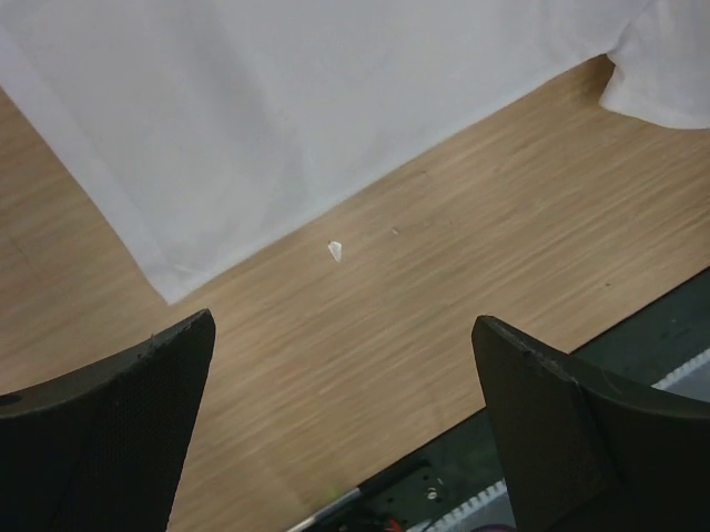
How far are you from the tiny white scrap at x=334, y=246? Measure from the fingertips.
The tiny white scrap at x=334, y=246 is 16.6 centimetres away.
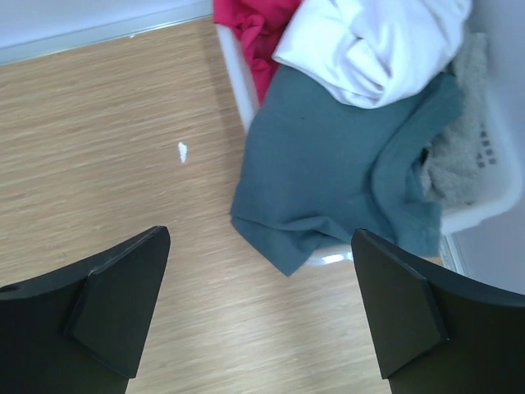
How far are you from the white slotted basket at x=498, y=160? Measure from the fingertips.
The white slotted basket is 32.6 centimetres away.
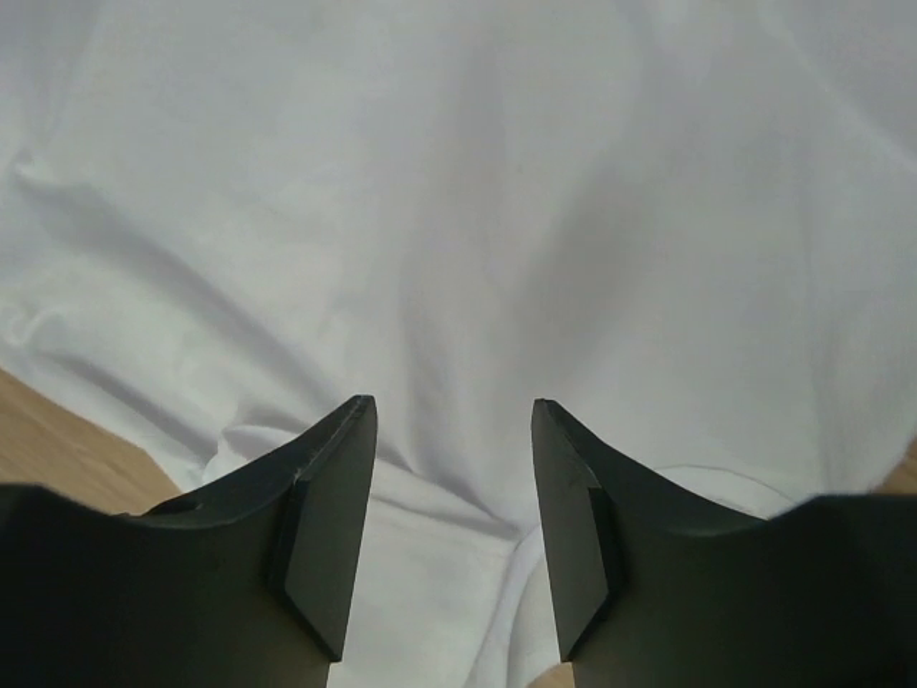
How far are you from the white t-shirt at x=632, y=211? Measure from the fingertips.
The white t-shirt is 14.3 centimetres away.
